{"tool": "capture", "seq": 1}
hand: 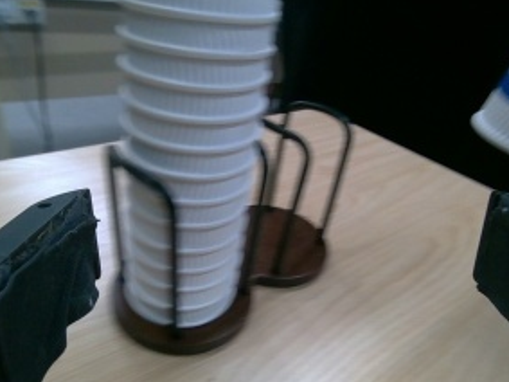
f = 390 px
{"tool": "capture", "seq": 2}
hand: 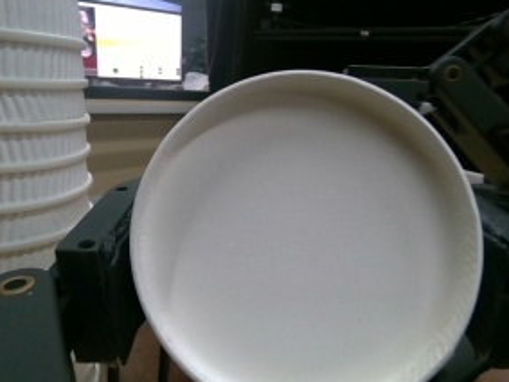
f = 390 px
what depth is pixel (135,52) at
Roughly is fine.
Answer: 196 cm
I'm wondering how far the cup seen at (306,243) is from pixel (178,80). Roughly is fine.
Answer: 220 cm
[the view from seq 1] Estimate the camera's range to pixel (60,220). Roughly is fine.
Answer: 7 cm
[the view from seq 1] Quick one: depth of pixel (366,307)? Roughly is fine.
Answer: 32 cm
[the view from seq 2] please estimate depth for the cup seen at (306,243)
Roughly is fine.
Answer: 8 cm
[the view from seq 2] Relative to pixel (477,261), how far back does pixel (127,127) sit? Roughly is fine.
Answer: 161 cm
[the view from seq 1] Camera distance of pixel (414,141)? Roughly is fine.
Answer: 142 cm
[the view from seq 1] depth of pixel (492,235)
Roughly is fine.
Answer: 9 cm
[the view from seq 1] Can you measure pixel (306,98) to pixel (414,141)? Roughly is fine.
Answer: 51 cm
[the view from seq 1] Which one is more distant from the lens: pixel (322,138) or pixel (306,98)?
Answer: pixel (306,98)
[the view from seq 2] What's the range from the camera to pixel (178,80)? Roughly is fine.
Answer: 215 cm
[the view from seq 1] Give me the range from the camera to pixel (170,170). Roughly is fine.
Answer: 20 cm
